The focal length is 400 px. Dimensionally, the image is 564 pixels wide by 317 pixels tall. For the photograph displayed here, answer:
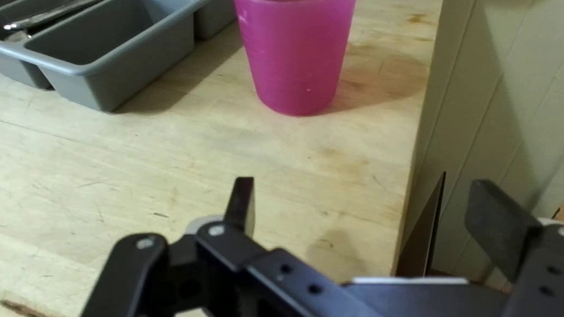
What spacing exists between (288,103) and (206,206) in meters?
0.090

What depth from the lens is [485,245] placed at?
5.75 inches

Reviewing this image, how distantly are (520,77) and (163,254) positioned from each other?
770 millimetres

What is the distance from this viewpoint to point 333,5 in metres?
0.211

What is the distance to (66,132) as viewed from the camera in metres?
0.266

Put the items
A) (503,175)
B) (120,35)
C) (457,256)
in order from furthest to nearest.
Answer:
(457,256)
(503,175)
(120,35)

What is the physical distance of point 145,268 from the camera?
9.8 cm

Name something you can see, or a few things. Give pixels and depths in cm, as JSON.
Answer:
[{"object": "cutlery tray", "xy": [146, 68], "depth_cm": 28.7}, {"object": "pale desk", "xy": [98, 168], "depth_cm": 24.0}, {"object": "pink cup", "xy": [295, 43], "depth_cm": 22.3}]

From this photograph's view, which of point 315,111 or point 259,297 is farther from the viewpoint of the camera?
point 315,111

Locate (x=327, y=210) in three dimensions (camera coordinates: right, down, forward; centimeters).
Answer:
(2.5, 2.8, 21.5)

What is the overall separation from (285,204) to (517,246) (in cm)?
11.7

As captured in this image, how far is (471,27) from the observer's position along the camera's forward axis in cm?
67.7

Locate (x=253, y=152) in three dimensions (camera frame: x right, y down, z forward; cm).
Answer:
(-1.8, -0.4, 24.8)

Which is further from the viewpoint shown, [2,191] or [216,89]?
[216,89]

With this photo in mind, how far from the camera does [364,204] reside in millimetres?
217

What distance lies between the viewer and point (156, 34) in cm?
27.5

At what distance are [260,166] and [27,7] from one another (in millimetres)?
243

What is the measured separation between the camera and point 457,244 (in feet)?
3.489
